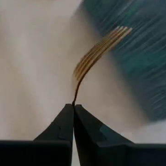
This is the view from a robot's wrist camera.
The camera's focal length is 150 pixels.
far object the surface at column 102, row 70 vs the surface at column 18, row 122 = surface at column 102, row 70
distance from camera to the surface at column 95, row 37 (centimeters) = 34.8
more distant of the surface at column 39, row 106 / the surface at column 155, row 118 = surface at column 155, row 118
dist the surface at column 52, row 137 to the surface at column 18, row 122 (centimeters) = 13.7
